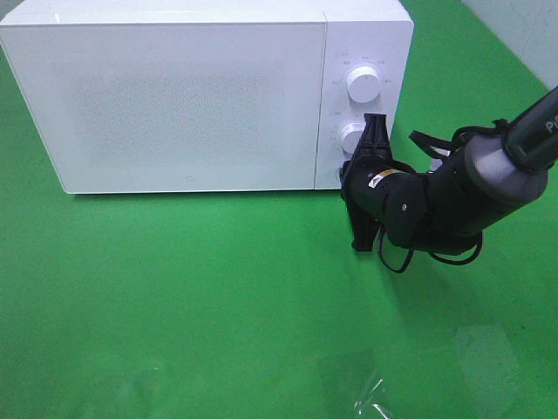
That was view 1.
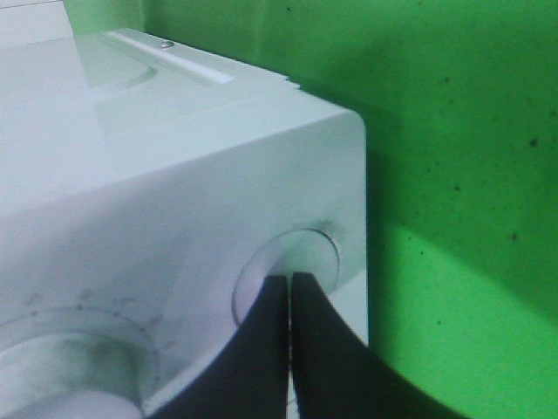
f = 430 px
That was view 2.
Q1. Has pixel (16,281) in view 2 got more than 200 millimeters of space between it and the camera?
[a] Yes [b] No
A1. b

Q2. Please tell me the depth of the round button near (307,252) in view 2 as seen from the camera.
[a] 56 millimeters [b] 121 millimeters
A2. b

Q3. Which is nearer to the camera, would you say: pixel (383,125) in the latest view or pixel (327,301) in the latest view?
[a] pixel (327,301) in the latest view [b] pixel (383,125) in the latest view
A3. a

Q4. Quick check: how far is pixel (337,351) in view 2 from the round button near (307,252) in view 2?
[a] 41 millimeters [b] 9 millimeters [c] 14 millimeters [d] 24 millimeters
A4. a

